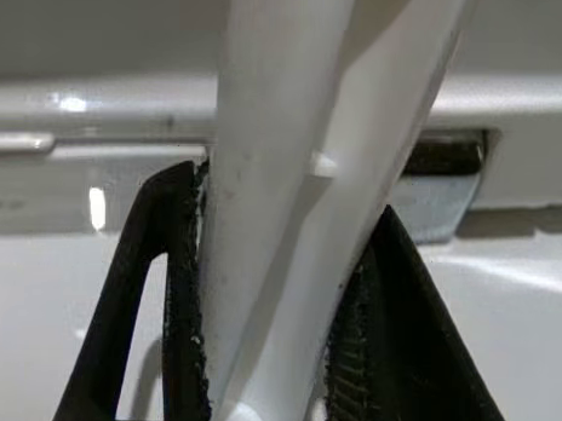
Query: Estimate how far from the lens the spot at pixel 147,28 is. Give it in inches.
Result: About 5.3 inches.
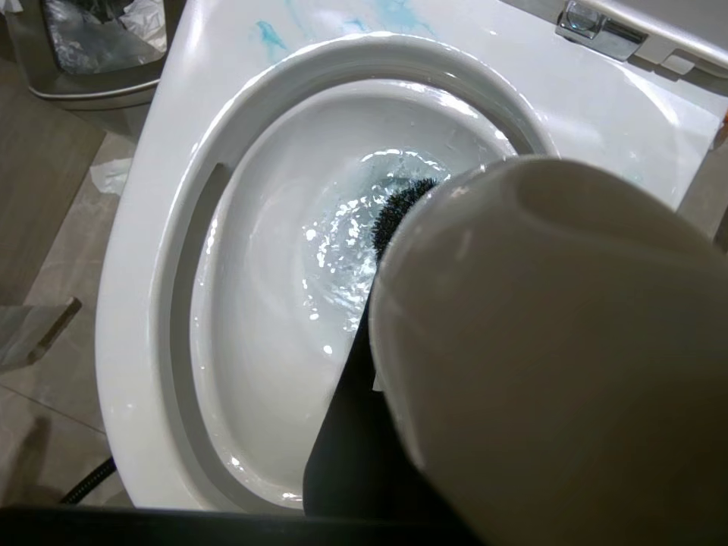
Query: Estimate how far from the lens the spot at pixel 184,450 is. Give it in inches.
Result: About 14.8 inches.
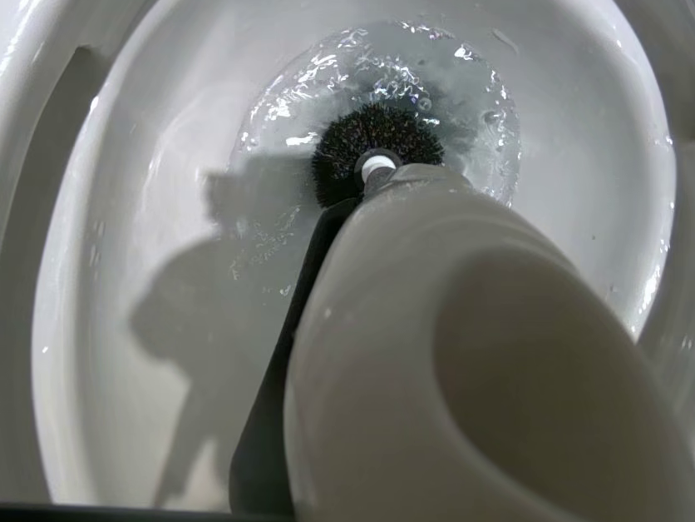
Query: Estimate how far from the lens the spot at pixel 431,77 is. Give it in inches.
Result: About 12.3 inches.
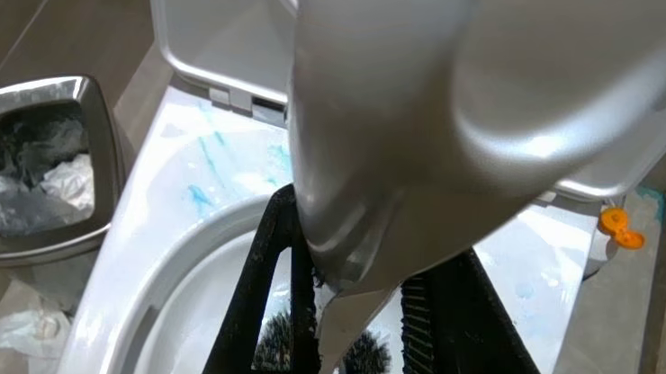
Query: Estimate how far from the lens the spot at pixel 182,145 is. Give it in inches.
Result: About 20.7 inches.
